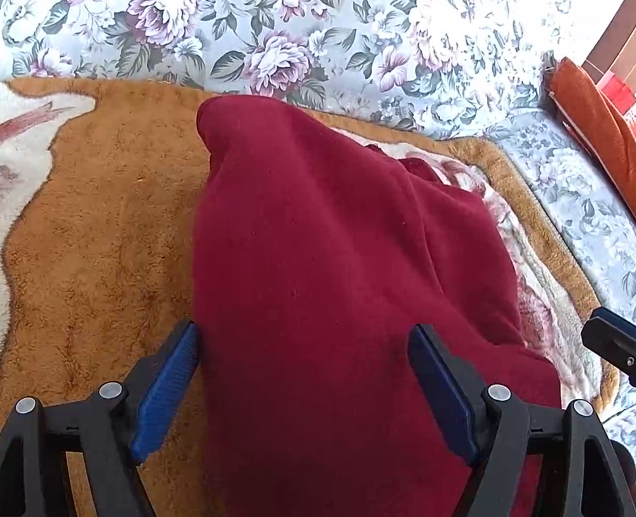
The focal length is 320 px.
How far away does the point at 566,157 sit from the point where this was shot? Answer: 424 mm.
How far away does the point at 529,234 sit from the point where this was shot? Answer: 378 mm.
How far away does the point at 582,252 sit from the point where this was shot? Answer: 347 mm.
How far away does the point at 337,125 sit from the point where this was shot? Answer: 380 mm.
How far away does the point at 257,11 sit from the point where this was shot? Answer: 283 mm.
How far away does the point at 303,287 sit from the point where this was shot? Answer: 115 mm.
